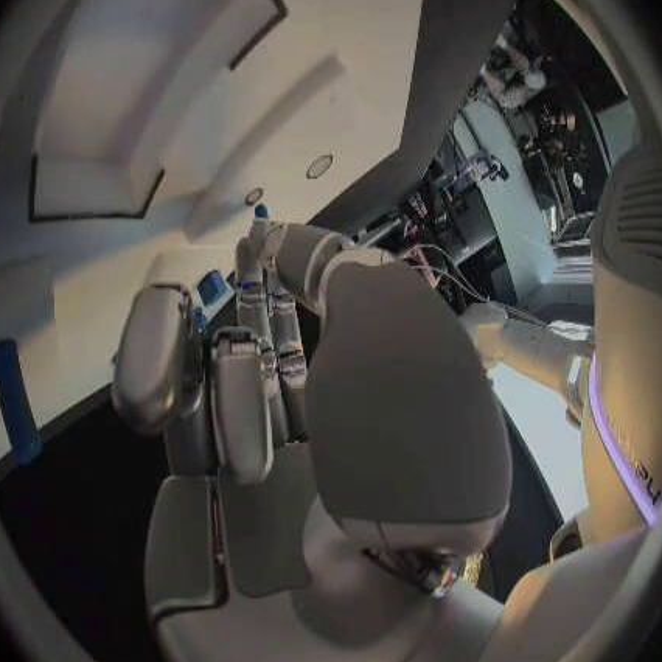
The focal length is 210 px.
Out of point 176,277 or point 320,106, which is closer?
point 320,106

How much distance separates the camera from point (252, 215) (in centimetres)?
12.9

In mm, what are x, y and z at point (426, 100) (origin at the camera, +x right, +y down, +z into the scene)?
(81, -152, 122)

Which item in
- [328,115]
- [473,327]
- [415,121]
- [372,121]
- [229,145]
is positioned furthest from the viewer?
[473,327]

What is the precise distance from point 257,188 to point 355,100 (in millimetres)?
69

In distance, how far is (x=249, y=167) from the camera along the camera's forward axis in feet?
0.281

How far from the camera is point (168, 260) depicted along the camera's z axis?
4.00 inches

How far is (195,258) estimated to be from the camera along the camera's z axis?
0.123m

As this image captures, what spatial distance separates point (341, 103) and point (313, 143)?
0.082 ft

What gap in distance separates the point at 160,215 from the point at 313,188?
0.118 metres

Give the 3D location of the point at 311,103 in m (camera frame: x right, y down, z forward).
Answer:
(-0.008, -0.082, 0.072)

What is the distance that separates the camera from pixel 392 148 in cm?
17.8

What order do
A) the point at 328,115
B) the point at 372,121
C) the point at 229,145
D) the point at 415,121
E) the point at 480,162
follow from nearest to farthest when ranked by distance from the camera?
the point at 229,145, the point at 328,115, the point at 372,121, the point at 415,121, the point at 480,162

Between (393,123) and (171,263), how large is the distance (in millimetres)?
184

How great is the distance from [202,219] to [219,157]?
0.039 m

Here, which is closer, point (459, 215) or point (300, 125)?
point (300, 125)

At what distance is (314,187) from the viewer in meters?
0.154

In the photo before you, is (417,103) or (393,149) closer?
(417,103)

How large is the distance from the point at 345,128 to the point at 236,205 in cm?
7.7

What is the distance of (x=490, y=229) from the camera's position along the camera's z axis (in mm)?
1148

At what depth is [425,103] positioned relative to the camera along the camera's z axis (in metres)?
0.125

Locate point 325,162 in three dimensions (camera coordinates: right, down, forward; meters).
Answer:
(-0.003, -0.094, 0.128)

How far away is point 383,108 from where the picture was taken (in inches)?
4.12
